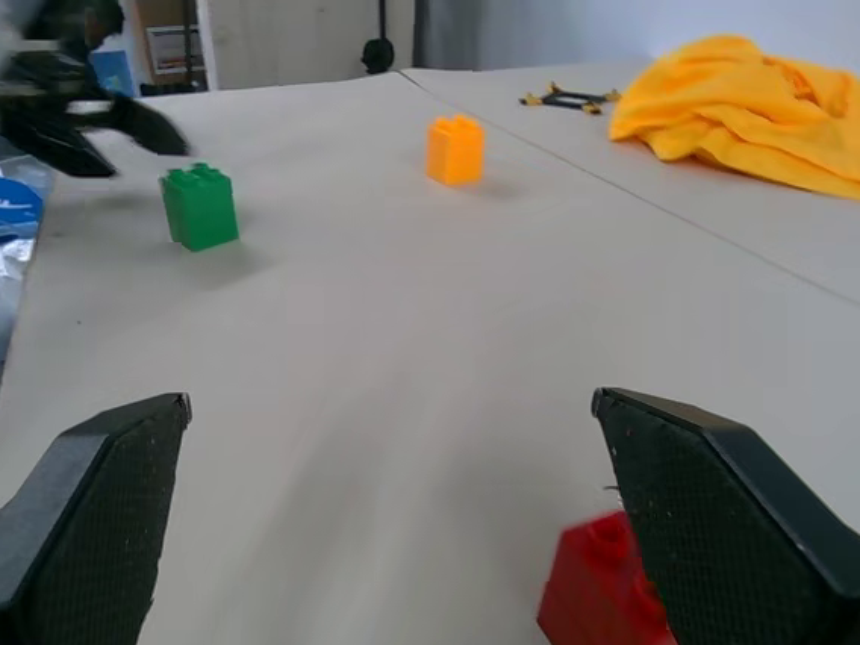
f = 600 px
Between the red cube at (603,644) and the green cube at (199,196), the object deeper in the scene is the green cube.
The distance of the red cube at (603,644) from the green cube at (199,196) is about 29.9 cm.
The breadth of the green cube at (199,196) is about 4.0 cm.
